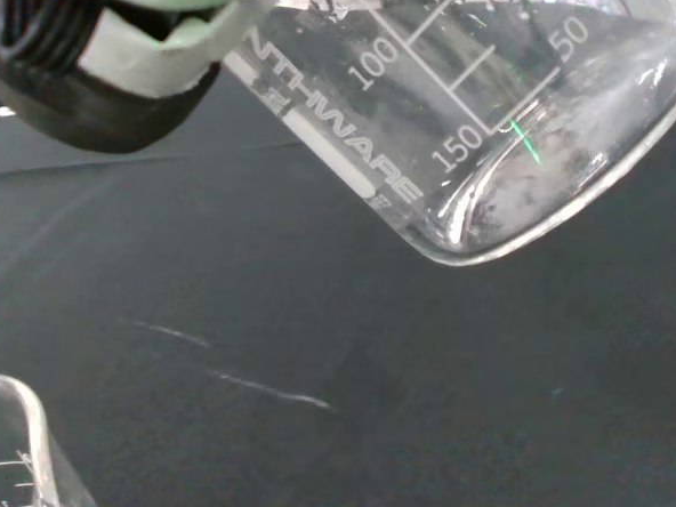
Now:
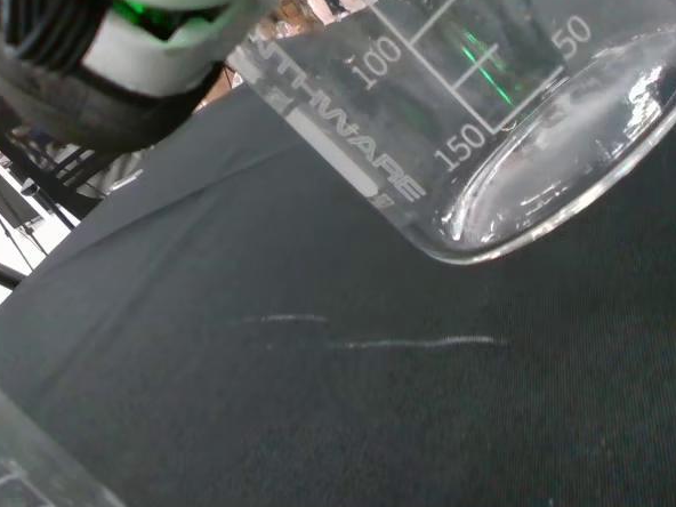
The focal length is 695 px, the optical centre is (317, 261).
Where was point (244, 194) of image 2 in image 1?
[148, 189]
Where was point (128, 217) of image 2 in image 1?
[20, 161]
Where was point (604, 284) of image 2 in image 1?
[408, 388]
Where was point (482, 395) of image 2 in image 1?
[311, 446]
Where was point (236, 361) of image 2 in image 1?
[124, 358]
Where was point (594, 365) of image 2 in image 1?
[386, 446]
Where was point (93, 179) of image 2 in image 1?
out of view
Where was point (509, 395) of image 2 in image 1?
[329, 451]
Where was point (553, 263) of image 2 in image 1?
[381, 359]
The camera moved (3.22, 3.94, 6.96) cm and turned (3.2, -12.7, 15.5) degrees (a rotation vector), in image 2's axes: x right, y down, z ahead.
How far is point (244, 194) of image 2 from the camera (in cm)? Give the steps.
In image 1: (148, 189)
Lens distortion: small
Without the rotation = (148, 189) rotated by (-3.2, 12.7, -15.5) degrees = (296, 255)
Parallax in y = 255 - 194 = 61 px
Pixels from centre = 255 - 261 = -6 px
Depth = (focal length × move down - pixels from centre × move ahead) / parallax = (695 × 3.94 - (-6) × 6.96) / 61 = (2738.3 - (-41.76)) / 61 = 2780.06 / 61 = 45.6 cm
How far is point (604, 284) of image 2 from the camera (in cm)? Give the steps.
In image 1: (408, 388)
Lens distortion: small
Without the rotation = (408, 388) rotated by (-3.2, 12.7, -15.5) degrees = (612, 384)
Parallax in y = 384 - 284 = 100 px
Pixels from centre = 384 - 261 = 123 px
Depth = (focal length × move down - pixels from centre × move ahead) / parallax = (695 × 3.94 - 123 × 6.96) / 100 = (2738.3 - 856.08) / 100 = 1882.22 / 100 = 18.8 cm
